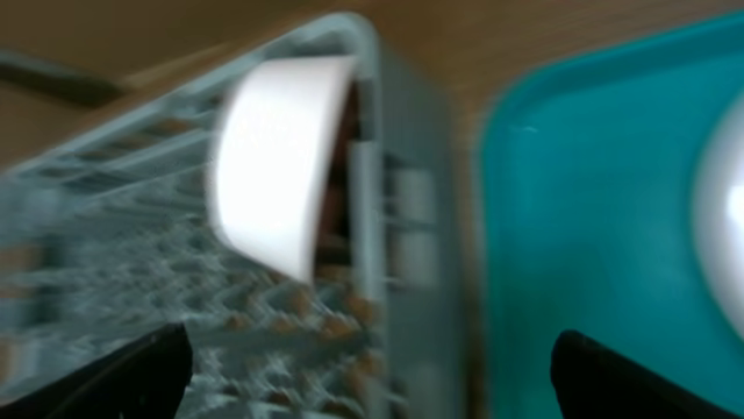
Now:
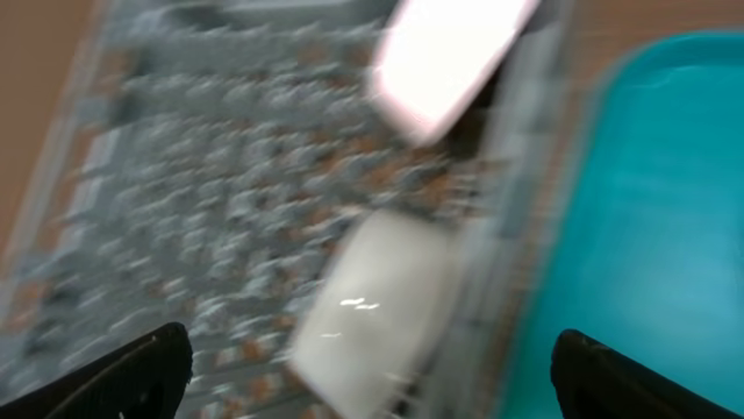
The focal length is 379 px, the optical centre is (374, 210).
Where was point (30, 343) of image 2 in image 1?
out of view
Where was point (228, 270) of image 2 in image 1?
out of view
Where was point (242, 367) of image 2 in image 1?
out of view
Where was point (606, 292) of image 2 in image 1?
hidden
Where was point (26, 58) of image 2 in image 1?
out of view
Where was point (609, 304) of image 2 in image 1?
hidden
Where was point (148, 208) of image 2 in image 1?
hidden
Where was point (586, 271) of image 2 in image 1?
hidden
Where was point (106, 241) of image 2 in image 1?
out of view
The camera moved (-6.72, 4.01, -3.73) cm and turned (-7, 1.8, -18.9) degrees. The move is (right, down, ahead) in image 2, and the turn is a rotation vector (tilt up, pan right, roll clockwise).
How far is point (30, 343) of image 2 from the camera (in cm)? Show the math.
Same point in image 1: out of view, so can't triangulate
Depth ~ 43.7 cm
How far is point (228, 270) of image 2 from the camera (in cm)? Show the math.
Same point in image 1: out of view, so can't triangulate
Depth ~ 36.6 cm
